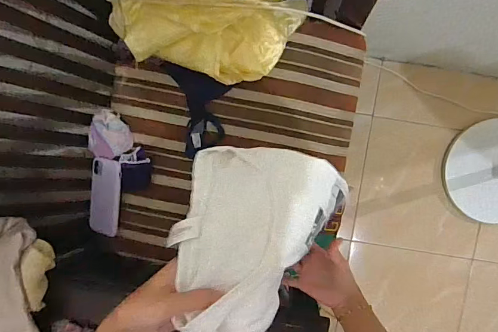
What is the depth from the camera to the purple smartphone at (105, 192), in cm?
73.2
